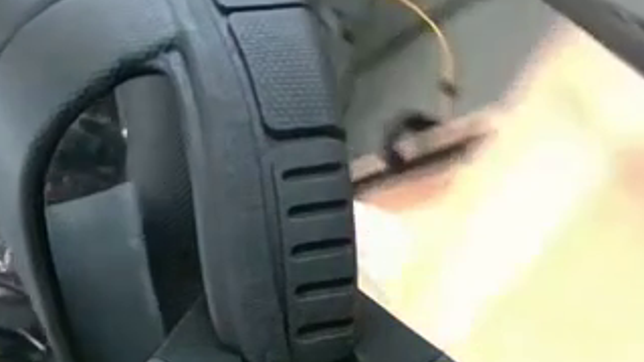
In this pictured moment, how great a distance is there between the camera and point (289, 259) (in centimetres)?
7.9

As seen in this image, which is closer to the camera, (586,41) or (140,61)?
(140,61)

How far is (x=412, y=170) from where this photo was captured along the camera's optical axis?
30.69 inches

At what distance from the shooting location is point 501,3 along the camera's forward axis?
2.679m

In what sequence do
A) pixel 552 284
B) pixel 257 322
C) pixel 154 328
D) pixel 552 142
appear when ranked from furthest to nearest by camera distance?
pixel 552 142 → pixel 552 284 → pixel 154 328 → pixel 257 322

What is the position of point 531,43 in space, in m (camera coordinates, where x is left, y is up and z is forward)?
(-0.708, 0.474, 2.416)

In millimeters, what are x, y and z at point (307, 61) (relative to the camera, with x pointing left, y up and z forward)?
(2, 15, 85)

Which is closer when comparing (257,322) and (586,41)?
(257,322)

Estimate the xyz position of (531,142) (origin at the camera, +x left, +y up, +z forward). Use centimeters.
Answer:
(-10.9, 2.0, 37.1)

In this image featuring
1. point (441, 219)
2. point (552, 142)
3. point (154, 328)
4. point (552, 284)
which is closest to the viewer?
point (154, 328)

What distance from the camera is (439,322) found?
38.3cm

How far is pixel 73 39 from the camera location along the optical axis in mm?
88

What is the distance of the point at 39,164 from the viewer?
9.2 cm

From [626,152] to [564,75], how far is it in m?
0.075

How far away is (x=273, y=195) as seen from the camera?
80 mm

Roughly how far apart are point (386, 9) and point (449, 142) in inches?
123.83

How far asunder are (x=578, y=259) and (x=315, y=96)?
0.255m

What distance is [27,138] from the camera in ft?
0.298

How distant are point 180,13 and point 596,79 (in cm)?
30.0

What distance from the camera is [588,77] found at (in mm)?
349

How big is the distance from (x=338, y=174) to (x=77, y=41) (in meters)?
0.040

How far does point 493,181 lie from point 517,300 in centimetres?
8.0

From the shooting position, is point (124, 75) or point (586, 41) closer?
point (124, 75)
